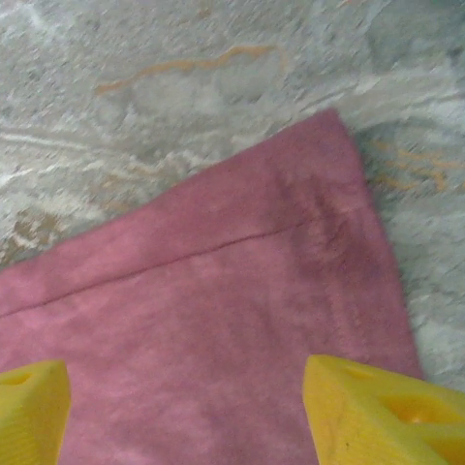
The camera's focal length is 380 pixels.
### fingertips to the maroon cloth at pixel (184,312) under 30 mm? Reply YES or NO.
NO

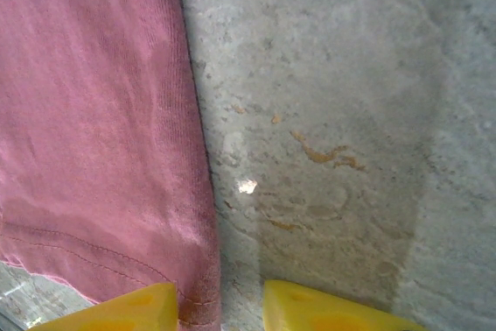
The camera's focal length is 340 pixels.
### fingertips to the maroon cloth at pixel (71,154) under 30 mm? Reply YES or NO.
NO

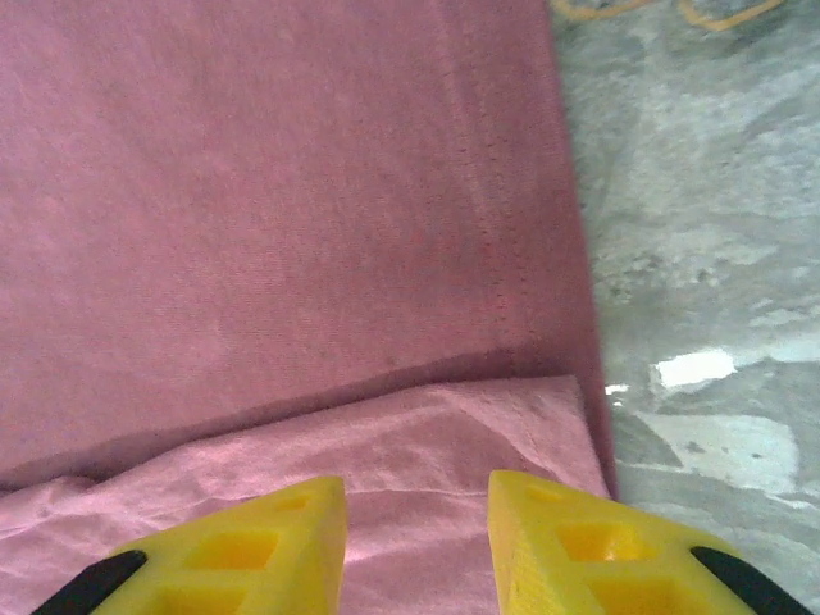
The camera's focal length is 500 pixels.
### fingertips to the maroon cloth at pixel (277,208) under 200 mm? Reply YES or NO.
YES

